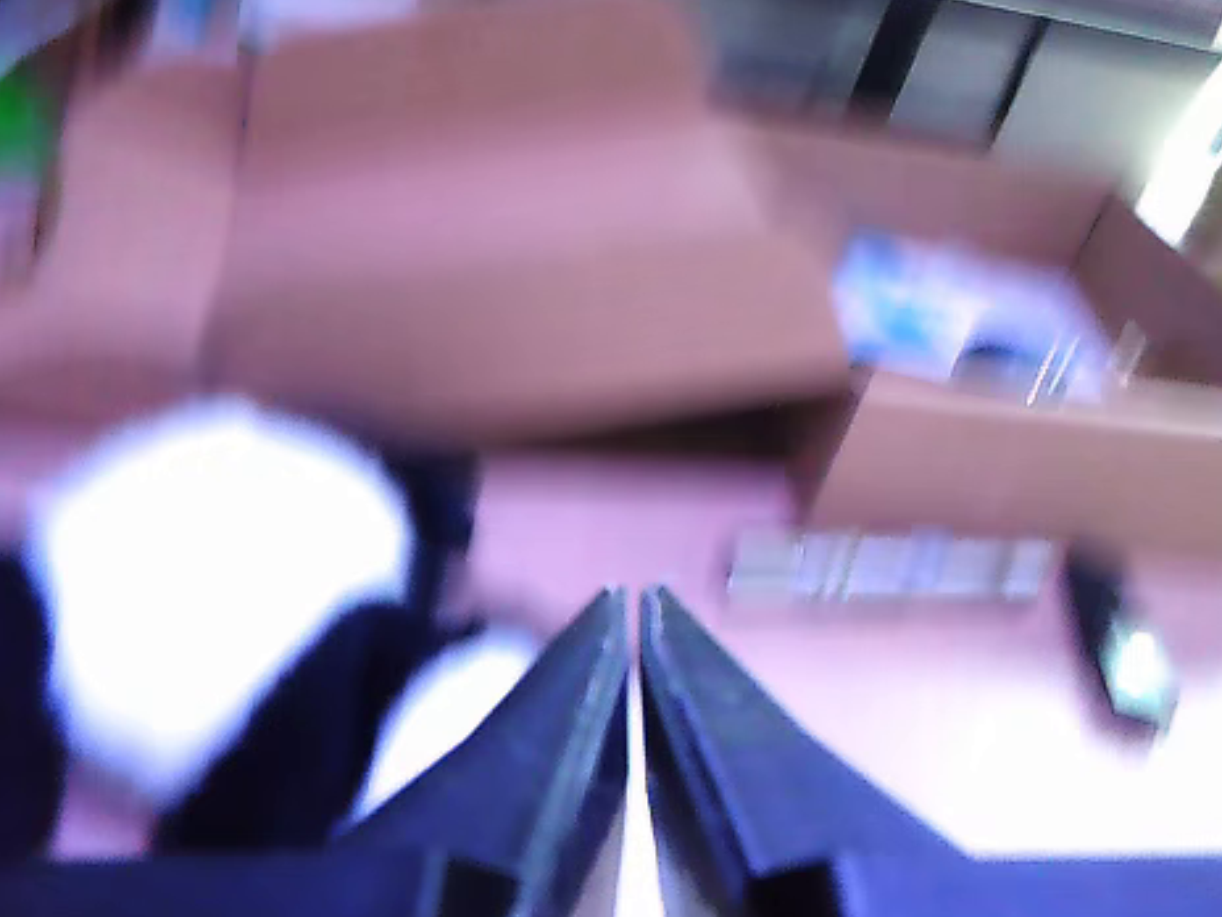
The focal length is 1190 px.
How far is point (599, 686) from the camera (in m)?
0.106
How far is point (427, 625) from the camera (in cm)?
25.2
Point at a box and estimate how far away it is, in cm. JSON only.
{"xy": [478, 151], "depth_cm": 51.0}
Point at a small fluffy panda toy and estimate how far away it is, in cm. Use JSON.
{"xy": [209, 628], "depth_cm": 23.0}
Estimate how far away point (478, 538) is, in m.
0.361
